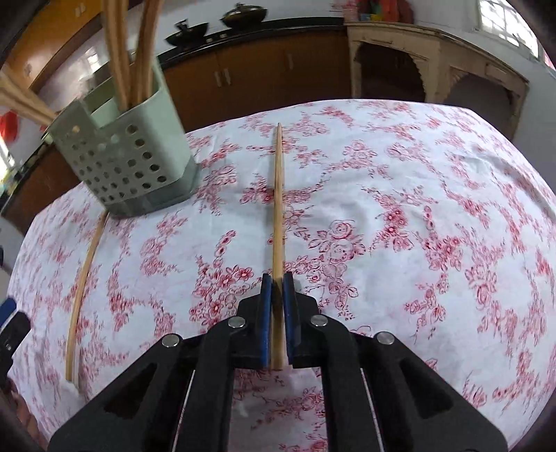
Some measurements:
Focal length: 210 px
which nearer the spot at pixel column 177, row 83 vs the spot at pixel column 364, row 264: spot at pixel column 364, row 264
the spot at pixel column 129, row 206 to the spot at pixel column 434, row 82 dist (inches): 33.5
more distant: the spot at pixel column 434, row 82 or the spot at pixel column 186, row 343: spot at pixel column 434, row 82
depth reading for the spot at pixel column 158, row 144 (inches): 6.0
